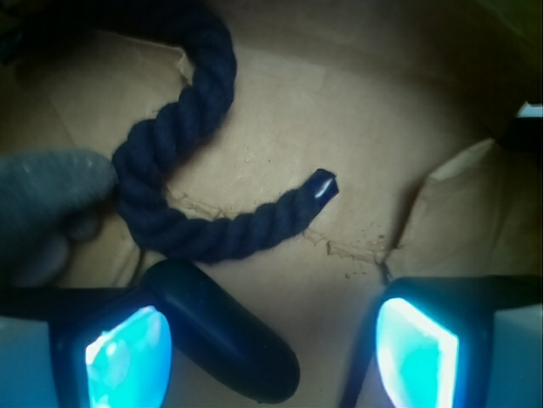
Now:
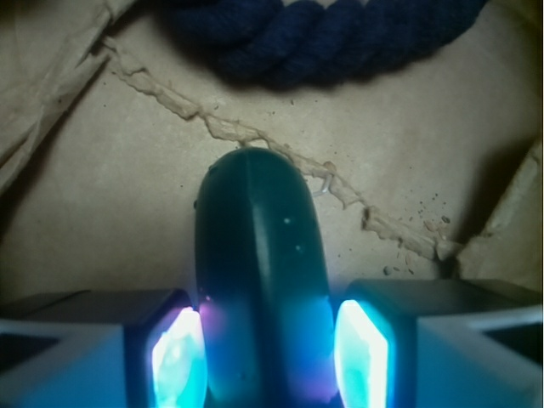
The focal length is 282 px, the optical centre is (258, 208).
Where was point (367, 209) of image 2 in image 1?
[328, 243]
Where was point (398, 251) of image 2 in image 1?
[353, 262]
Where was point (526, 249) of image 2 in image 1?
[442, 243]
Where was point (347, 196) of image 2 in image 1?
[315, 238]
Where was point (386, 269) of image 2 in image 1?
[346, 274]
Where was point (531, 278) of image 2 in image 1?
[453, 261]
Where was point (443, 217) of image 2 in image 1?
[379, 235]
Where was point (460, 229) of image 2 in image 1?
[392, 240]
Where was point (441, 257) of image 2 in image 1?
[379, 262]
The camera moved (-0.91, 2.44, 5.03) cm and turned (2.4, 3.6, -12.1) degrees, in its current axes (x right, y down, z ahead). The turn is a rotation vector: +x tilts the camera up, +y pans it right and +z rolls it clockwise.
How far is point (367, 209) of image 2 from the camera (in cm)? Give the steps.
Match in image 1: (328, 243)
Lens distortion: small
With the camera's turn undone = (328, 243) rotated by (-2.4, -3.6, 12.1) degrees = (300, 266)
Disparity in x = 300 − 367 = -67 px
Pixels from centre = 300 − 258 = 42 px
Depth = (focal length × move right − pixels from centre × move ahead) ÷ disparity = (282 × (-0.91) − 42 × 5.03) ÷ (-67) = (-256.62 − 211.26) ÷ (-67) = -467.88 ÷ (-67) = 7.0 cm
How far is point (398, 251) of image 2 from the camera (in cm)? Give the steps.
Match in image 1: (353, 262)
Lens distortion: small
With the camera's turn undone = (353, 262) rotated by (-2.4, -3.6, 12.1) degrees = (320, 290)
Disparity in x = 320 − 398 = -78 px
Pixels from centre = 320 − 258 = 62 px
Depth = (focal length × move right − pixels from centre × move ahead) ÷ disparity = (282 × (-0.91) − 62 × 5.03) ÷ (-78) = (-256.62 − 311.86) ÷ (-78) = -568.48 ÷ (-78) = 7.3 cm
